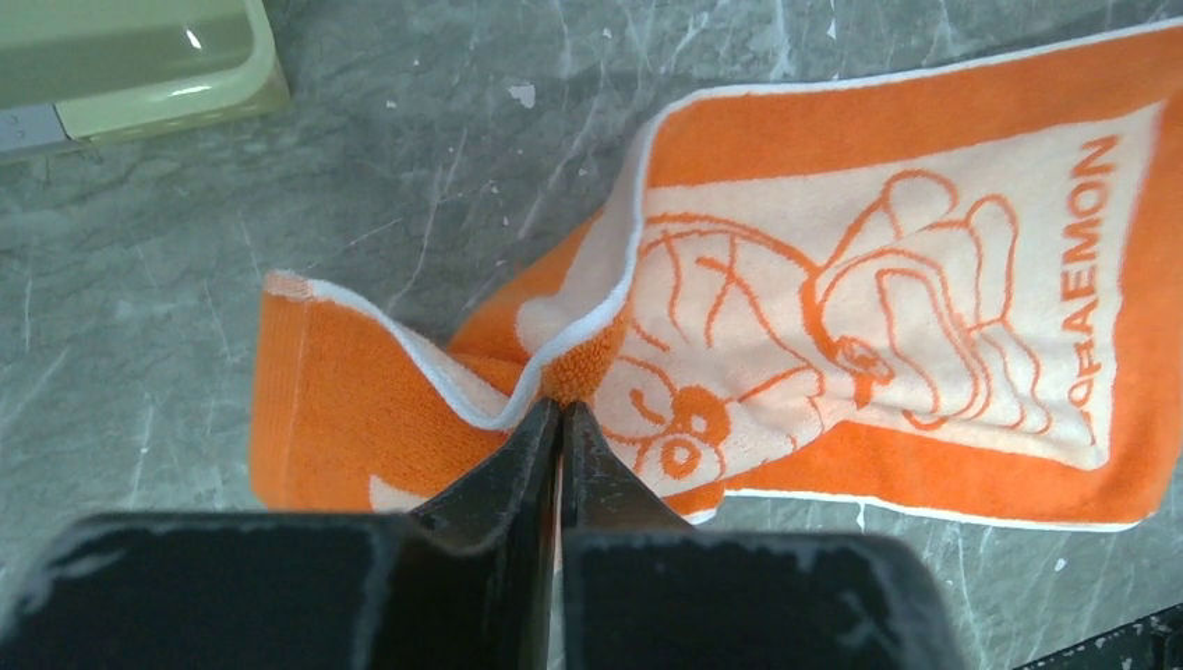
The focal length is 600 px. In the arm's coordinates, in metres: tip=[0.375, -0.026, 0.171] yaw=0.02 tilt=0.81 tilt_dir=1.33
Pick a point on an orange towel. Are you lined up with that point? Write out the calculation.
Orange towel: at (851, 313)
Spot straight below the gripper: (497, 342)
Offset right in the image ≈ 0.209 m
Offset up in the image ≈ 0.011 m
Image right, in the arm's axes = (cos(yaw), sin(yaw)) = (cos(0.02), sin(0.02)) = (1.000, 0.020)
Image up, in the arm's axes = (-sin(yaw), cos(yaw)) = (-0.020, 1.000)
Move = offset right · image right + offset up · image up = 0.209 · (1.000, 0.020) + 0.011 · (-0.020, 1.000) = (0.209, 0.015) m
Target = tip + move = (0.375, -0.026) + (0.209, 0.015) = (0.584, -0.011) m
Distance to move = √(0.209² + 0.015²) = 0.210 m
Lined up (within 0.02 m)? 0.210 ≥ 0.02, so no
